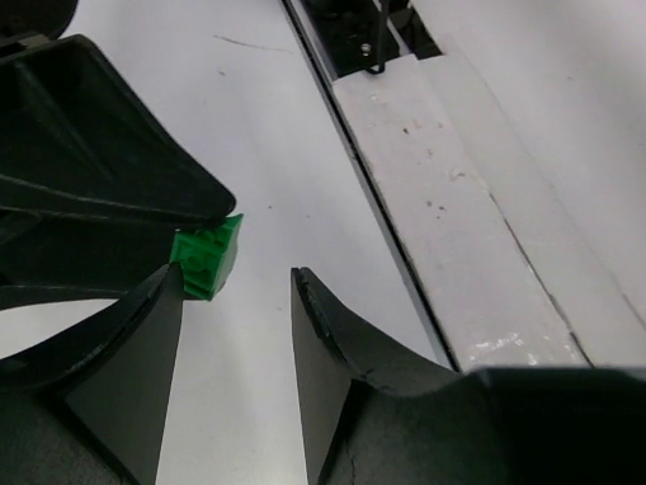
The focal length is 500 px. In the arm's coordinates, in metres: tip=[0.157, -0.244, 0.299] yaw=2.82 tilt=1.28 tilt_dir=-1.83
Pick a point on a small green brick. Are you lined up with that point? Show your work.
Small green brick: at (203, 253)
Where the gripper would land if lowered straight down: (323, 372)
Gap right in the image ≈ -0.009 m
Gap up in the image ≈ 0.007 m
Image right, in the arm's axes = (cos(yaw), sin(yaw)) = (cos(2.82), sin(2.82)) = (-0.949, 0.316)
Image up, in the arm's axes = (-sin(yaw), cos(yaw)) = (-0.316, -0.949)
Move = gap right × image right + gap up × image up = -0.009 × (-0.949, 0.316) + 0.007 × (-0.316, -0.949) = (0.006, -0.009) m
Target = tip + move = (0.157, -0.244) + (0.006, -0.009) = (0.163, -0.253) m
Length of the move = √(0.006² + (-0.009)²) = 0.011 m
Lined up (within 0.02 m)? 0.011 < 0.02, so yes
